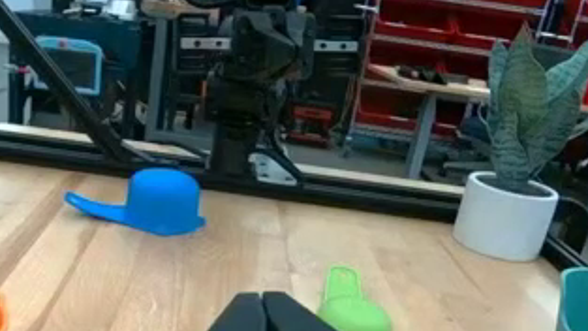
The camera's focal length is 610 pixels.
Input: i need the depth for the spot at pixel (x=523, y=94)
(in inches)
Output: 25.5 in
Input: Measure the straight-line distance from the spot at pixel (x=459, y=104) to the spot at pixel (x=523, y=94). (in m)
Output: 3.551 m
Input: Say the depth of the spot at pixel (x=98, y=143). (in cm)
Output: 71.2 cm
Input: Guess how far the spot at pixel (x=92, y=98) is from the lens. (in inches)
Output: 99.9 in
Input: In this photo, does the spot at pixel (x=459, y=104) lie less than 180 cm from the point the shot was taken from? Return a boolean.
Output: False
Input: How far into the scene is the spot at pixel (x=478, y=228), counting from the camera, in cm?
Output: 68.8 cm
